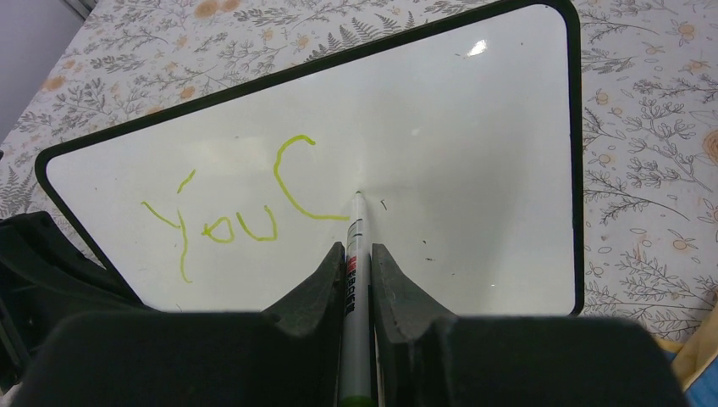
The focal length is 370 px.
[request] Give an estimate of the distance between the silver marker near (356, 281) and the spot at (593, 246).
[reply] 261 mm.
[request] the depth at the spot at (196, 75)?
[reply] 488 mm.
